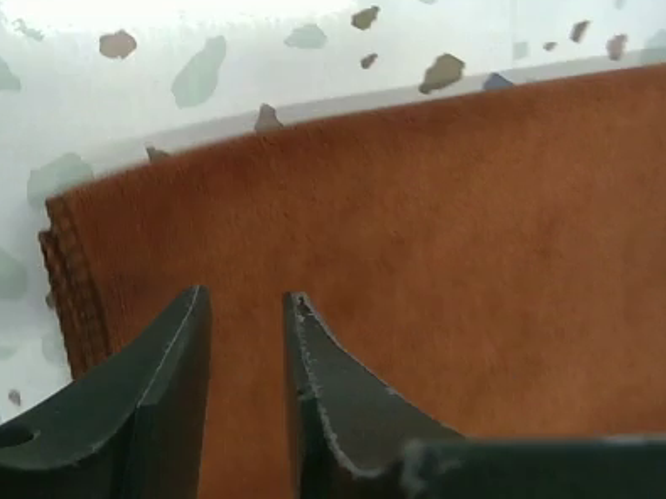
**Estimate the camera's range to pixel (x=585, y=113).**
24.5 cm

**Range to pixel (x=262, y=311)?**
20.8 cm

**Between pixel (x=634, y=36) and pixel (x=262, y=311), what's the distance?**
18.3 cm

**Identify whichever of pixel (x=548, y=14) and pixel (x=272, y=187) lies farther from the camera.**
pixel (x=548, y=14)

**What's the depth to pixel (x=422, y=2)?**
21.7 cm

